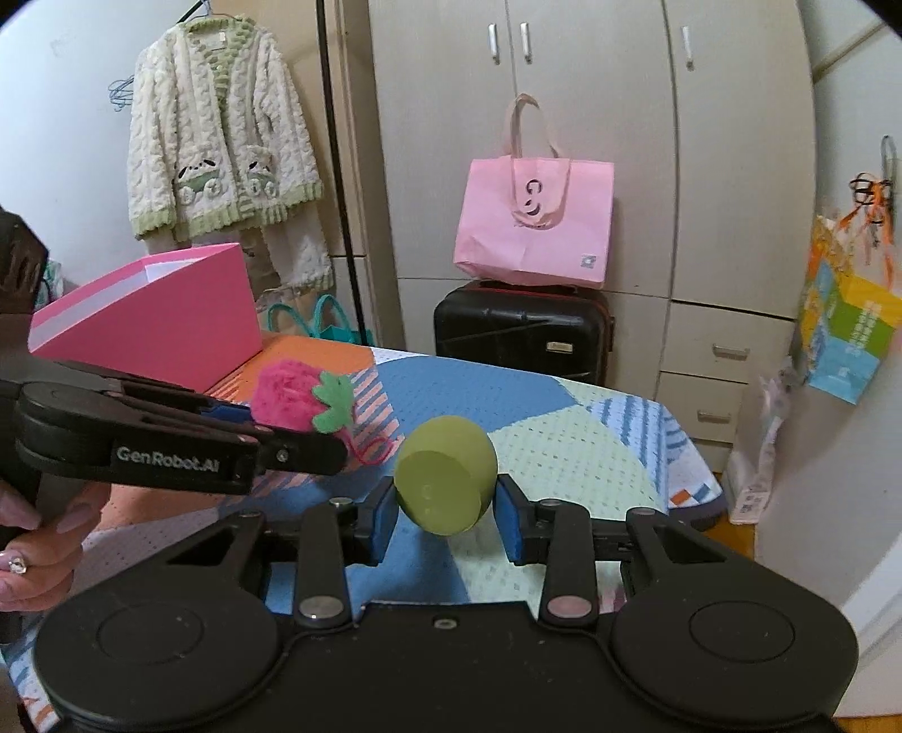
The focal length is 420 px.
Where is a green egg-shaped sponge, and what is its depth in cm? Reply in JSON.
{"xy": [446, 469], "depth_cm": 13.3}
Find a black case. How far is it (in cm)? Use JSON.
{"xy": [558, 332], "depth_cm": 76.8}
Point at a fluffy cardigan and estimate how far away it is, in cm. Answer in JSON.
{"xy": [220, 151], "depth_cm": 83.7}
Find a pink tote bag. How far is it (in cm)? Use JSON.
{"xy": [534, 217], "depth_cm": 77.8}
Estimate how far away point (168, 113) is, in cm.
69.2
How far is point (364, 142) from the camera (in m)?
1.092
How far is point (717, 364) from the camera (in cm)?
88.4
